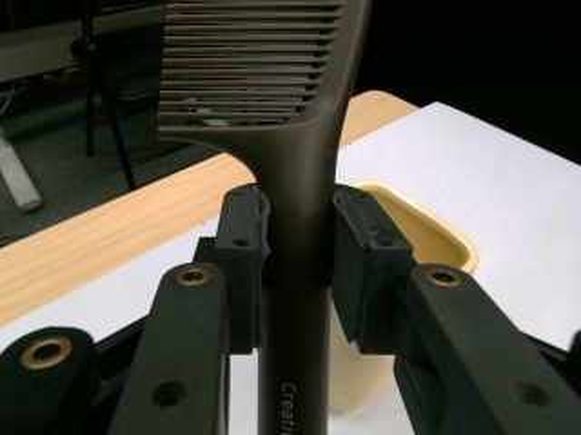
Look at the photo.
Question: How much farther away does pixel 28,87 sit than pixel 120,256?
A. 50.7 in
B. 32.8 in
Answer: A

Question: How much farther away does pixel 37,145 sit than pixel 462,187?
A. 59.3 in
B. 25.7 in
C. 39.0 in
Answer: C

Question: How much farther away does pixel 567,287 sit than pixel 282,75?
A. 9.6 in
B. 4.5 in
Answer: A

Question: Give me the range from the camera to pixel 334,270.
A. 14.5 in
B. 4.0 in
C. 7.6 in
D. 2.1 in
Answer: B

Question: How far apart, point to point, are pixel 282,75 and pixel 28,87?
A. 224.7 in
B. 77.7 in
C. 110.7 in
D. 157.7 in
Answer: B

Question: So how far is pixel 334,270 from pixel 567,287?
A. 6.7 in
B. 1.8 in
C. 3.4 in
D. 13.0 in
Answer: D

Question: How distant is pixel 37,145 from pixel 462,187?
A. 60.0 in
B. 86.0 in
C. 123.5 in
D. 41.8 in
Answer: A

